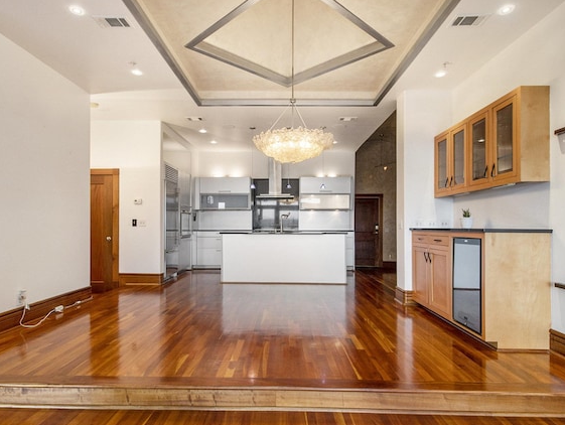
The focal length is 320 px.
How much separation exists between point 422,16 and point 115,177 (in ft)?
17.3

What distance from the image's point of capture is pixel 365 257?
8975mm

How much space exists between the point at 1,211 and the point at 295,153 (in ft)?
11.3

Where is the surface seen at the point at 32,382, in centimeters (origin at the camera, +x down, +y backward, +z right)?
(114, -202, -167)

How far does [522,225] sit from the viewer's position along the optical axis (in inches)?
125

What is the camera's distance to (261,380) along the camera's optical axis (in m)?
2.09

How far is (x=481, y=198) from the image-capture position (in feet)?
12.6

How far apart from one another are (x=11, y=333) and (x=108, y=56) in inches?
122

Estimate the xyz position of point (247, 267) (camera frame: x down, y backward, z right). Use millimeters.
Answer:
(1030, -5848, -663)

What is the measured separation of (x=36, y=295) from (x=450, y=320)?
463cm

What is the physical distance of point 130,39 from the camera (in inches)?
127

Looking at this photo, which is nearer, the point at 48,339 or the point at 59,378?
the point at 59,378

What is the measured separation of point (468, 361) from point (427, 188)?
2.55 metres

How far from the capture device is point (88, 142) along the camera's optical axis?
4534mm

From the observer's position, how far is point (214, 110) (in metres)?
5.19

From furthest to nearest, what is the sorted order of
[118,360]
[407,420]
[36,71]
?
[36,71], [118,360], [407,420]

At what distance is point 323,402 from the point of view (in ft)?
6.50

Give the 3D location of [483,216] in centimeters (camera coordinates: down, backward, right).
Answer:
(5, -380, 236)

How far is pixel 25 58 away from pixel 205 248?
5.31 m

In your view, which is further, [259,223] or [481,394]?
[259,223]

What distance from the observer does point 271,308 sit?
4.03 meters

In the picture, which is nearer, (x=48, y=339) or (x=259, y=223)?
(x=48, y=339)

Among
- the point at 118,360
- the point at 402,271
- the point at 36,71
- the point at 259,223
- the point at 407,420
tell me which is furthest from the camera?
the point at 259,223
